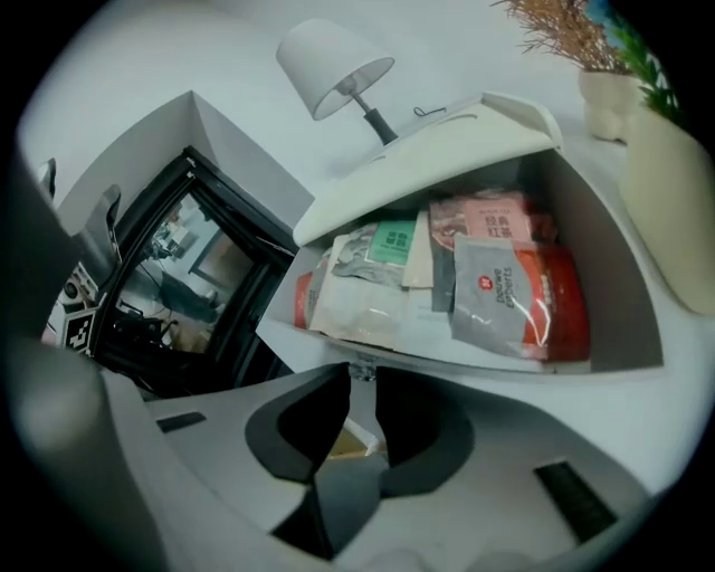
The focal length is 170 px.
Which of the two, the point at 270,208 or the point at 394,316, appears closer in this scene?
the point at 394,316

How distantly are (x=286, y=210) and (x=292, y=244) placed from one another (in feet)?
0.551

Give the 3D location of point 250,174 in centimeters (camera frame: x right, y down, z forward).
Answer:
(-38.5, -38.4, 47.8)

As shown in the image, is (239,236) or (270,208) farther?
(239,236)

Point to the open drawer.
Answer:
(502, 365)

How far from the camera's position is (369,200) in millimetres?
121

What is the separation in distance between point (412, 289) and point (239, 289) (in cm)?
134.8

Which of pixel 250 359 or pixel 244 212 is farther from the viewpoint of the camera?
pixel 250 359

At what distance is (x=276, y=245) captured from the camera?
30.76 inches

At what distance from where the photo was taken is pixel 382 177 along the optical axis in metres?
0.135

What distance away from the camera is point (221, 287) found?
120.3 cm

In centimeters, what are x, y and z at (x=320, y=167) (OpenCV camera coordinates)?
(-13.4, -39.9, 50.8)

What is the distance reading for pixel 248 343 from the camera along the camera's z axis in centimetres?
89.7

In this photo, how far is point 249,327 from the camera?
97.5 cm

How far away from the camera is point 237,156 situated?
0.412 m

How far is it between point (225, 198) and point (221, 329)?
36.75 inches

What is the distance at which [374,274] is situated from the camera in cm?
11.6

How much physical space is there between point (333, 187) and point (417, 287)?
20.3 centimetres
